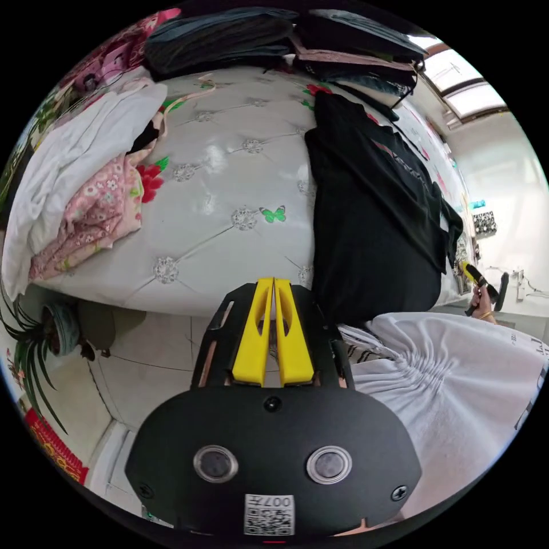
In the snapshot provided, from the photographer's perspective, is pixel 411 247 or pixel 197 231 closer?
pixel 197 231

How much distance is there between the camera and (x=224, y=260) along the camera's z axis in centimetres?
19.3

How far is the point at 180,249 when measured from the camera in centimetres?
17.7

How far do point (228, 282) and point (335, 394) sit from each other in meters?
0.175

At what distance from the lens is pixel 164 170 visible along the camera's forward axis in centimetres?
17.1

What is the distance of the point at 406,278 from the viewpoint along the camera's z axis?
285 millimetres

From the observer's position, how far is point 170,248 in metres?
0.174

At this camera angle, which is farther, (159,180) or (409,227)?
(409,227)

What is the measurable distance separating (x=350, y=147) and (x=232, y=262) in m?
0.329

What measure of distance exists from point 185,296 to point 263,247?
12.1cm

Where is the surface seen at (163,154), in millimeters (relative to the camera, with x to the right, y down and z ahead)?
(-178, -196, 168)

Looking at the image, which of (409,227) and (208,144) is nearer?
(208,144)

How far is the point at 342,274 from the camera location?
0.235 metres

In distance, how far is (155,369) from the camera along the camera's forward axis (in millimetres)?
797

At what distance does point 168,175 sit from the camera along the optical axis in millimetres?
173

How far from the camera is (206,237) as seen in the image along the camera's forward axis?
18.7 centimetres

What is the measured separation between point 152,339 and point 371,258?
1195 mm

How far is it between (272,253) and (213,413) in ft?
0.622

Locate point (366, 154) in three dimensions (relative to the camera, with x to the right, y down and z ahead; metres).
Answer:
(0.198, -0.274, 0.255)

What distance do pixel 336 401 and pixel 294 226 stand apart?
0.707ft

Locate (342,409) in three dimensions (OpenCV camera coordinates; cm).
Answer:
(2.4, 4.6, 4.3)
